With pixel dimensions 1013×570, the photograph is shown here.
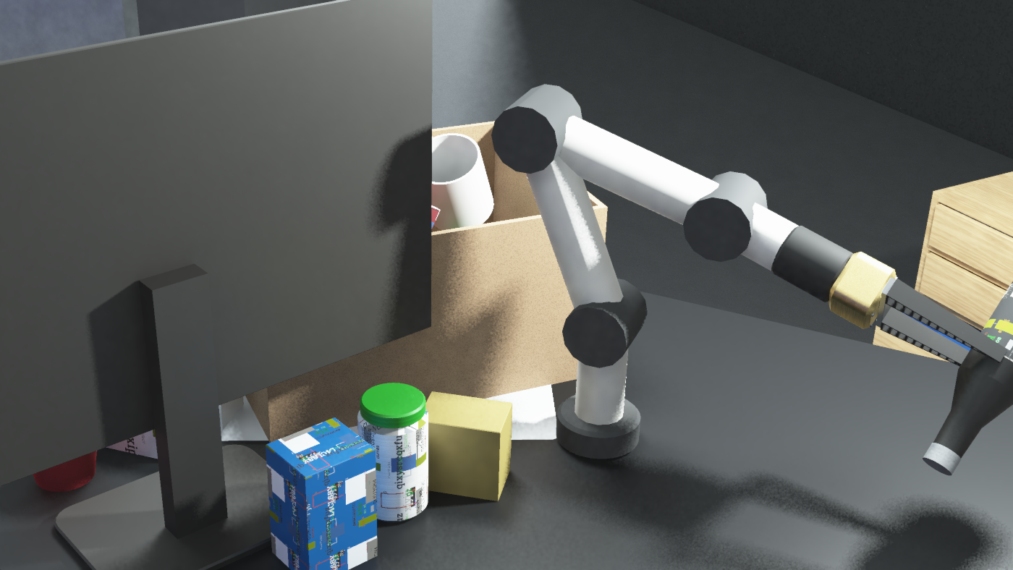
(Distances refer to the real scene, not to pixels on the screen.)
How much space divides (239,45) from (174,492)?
16.75 inches

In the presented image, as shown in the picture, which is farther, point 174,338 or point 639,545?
point 639,545

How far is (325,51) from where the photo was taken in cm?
123.3

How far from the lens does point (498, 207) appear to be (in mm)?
1784

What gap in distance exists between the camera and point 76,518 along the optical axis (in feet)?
4.328

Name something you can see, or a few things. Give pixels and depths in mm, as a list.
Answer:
- bottle (977, 393): 1251 mm
- mug (464, 192): 1562 mm

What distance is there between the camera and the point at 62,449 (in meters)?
1.203

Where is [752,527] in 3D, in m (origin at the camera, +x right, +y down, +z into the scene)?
(0.248, 0.245, 1.354)

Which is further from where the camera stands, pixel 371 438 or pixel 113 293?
pixel 371 438

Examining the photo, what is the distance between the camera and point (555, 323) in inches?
61.17

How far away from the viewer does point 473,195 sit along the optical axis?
1.575 m

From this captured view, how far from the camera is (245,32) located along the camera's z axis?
117.0cm

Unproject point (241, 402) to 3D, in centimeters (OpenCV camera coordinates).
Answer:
(-30.0, 13.3, 152.1)

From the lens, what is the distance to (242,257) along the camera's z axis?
1.256 meters

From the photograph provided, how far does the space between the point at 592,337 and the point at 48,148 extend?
576mm

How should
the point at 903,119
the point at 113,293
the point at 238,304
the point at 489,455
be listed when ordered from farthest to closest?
the point at 903,119 → the point at 489,455 → the point at 238,304 → the point at 113,293

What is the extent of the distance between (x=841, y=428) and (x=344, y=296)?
588 mm

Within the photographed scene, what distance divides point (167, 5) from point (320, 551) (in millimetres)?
1752
